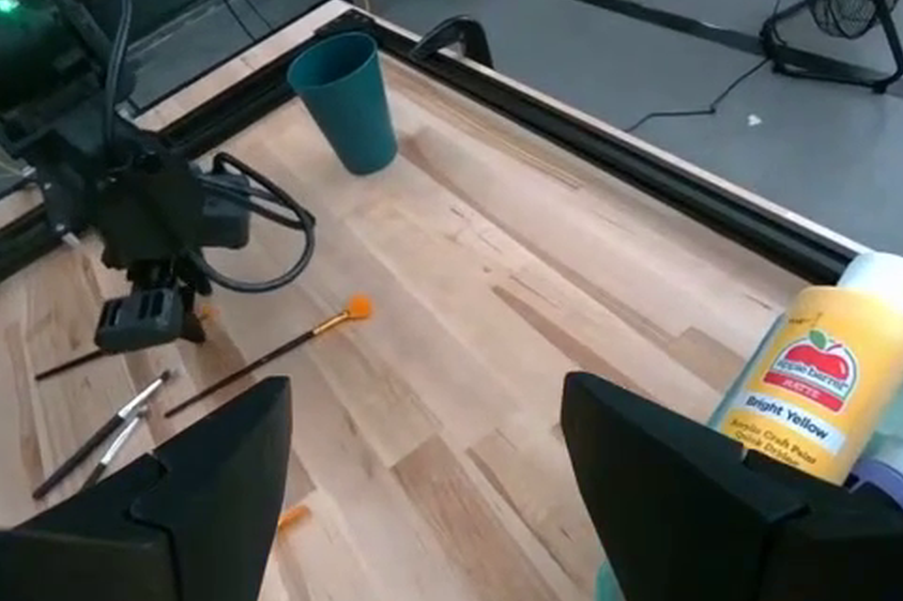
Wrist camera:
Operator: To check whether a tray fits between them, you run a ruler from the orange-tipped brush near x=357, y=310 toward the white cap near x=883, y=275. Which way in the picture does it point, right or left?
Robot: right
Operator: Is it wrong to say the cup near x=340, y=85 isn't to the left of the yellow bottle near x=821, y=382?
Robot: yes
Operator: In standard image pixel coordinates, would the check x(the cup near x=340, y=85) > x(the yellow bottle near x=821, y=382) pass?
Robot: no
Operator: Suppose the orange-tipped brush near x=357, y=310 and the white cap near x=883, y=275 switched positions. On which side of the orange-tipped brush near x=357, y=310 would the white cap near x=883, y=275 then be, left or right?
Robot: left
